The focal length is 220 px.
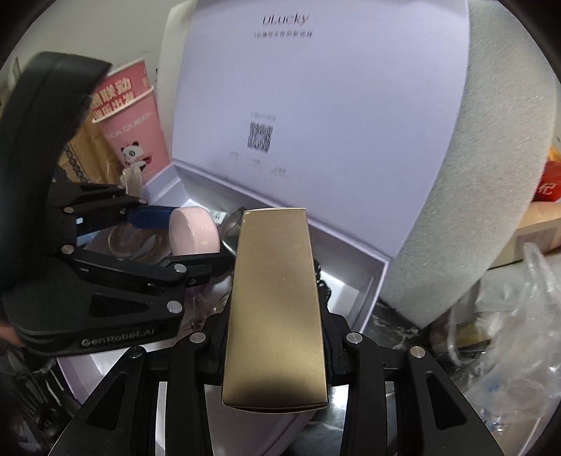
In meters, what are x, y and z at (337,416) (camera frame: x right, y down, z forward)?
(0.046, 0.135, 0.119)

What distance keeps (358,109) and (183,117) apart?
0.158m

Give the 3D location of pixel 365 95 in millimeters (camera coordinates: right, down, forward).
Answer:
(48, -78, 90)

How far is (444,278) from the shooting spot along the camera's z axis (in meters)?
0.108

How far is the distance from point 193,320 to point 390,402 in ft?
0.574

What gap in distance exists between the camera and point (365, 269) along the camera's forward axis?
0.144m

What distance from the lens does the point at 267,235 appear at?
4.18 inches

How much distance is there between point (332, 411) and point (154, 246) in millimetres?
203

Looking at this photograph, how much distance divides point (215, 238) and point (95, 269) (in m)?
0.083

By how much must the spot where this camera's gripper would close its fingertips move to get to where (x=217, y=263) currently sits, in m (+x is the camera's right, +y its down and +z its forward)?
(-0.040, -0.021, 0.009)

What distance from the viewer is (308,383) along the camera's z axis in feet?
0.212

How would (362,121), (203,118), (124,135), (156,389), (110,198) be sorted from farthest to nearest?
(124,135) > (203,118) > (110,198) > (362,121) > (156,389)

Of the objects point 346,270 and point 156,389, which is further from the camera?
point 346,270

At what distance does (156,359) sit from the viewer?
0.213 ft

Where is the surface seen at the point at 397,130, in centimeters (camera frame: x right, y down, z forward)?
(6.4, -5.7, 9.1)

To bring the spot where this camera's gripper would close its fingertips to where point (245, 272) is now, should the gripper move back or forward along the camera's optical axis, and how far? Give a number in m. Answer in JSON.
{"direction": "back", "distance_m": 0.033}

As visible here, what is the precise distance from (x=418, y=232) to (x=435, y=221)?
0.014 m

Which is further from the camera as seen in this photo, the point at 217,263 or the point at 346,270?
the point at 346,270

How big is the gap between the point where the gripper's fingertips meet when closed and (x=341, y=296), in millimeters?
68

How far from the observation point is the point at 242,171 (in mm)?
159

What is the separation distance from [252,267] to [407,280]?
111mm

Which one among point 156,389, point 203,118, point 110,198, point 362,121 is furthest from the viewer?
point 203,118

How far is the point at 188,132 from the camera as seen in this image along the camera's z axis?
0.569 feet

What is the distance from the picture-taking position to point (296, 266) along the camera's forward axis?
0.096 m

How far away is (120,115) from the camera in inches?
6.26

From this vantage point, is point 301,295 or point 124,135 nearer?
point 301,295

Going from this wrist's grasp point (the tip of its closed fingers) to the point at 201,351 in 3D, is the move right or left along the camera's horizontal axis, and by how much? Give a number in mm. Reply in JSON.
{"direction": "left", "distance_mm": 29}
